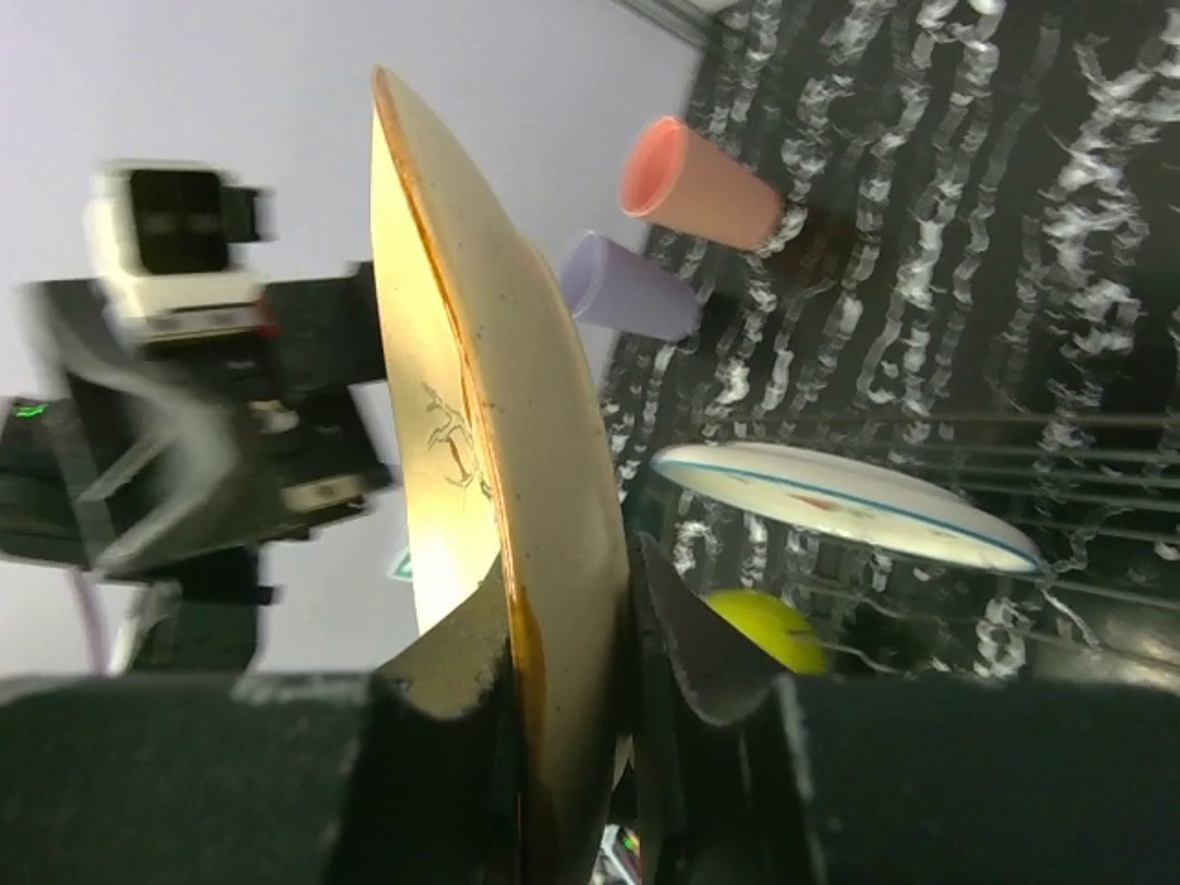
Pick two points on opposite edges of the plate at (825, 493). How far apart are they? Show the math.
Physical size: about 17.9 cm
Edge pixels: (663, 450), (1034, 548)
Size in pixels = sqrt((1034 - 663)^2 + (548 - 450)^2) = 384 px
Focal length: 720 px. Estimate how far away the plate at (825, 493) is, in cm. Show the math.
Distance = focal length * physical size / size in pixels = 720 * 17.9 / 384 = 33.6 cm
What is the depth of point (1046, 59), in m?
0.47
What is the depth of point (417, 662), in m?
0.08
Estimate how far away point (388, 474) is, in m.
0.28
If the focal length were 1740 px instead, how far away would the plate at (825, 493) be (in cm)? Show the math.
Distance = focal length * physical size / size in pixels = 1740 * 17.9 / 384 = 81.1 cm
